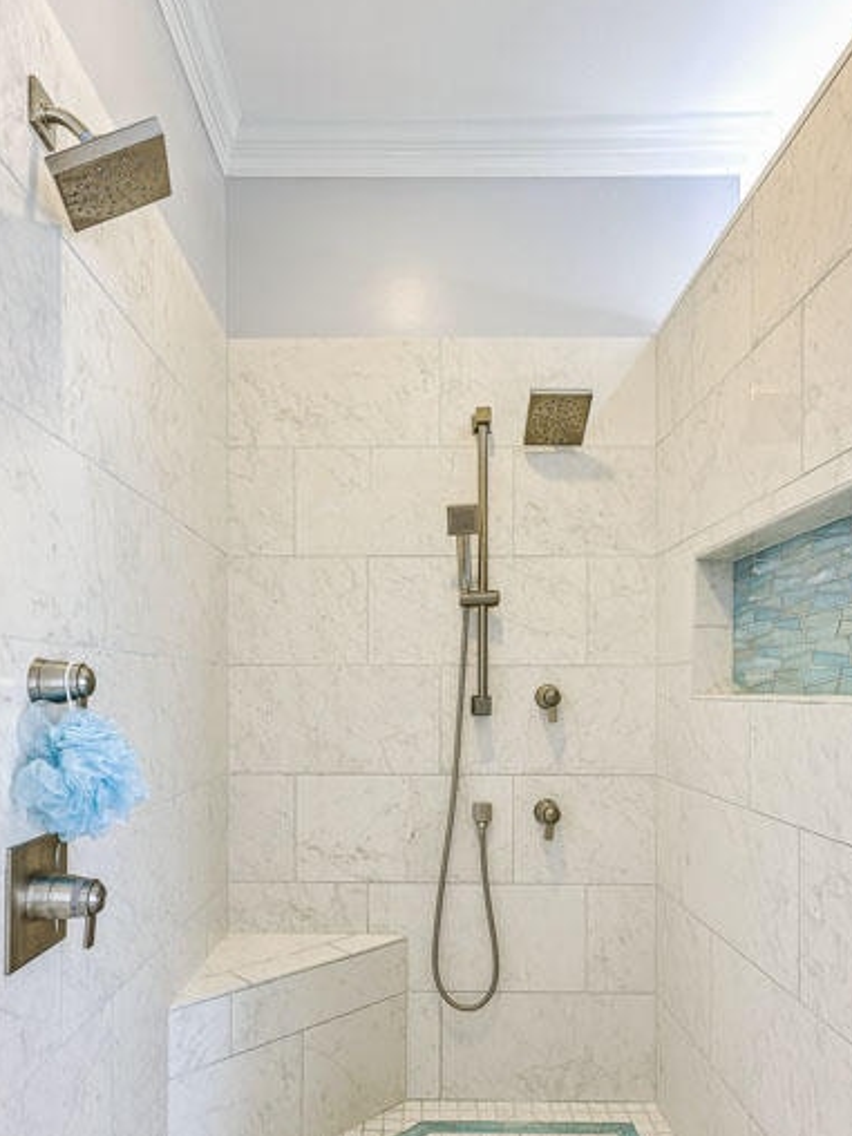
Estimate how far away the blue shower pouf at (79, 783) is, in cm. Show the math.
Edges: (11, 780), (144, 780)
True size ≈ 18.2 cm
Size in the image = 144 − 11 = 133 px
Focal length ≈ 930 px
Depth = focal length × true size ÷ size in the image = 930 × 18.2 ÷ 133 = 127.3 cm
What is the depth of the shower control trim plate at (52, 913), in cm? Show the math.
Edges: (36, 837), (36, 961)
True size ≈ 17.1 cm
Size in the image = 961 − 837 = 124 px
Depth = focal length × true size ÷ size in the image = 930 × 17.1 ÷ 124 = 128.3 cm
